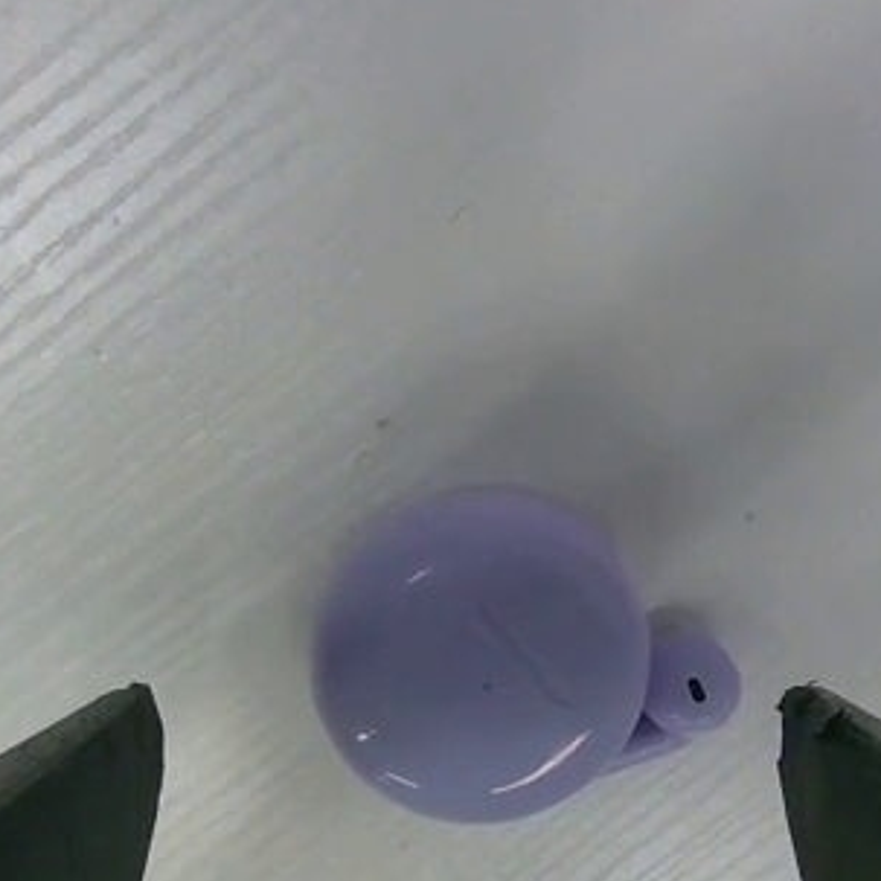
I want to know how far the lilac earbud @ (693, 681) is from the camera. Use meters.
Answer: 0.170m
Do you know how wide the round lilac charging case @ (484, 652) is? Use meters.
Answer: 0.048m
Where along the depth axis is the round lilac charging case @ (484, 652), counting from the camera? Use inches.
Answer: 6.1in
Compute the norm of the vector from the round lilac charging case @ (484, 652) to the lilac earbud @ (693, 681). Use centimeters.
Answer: 3.5cm
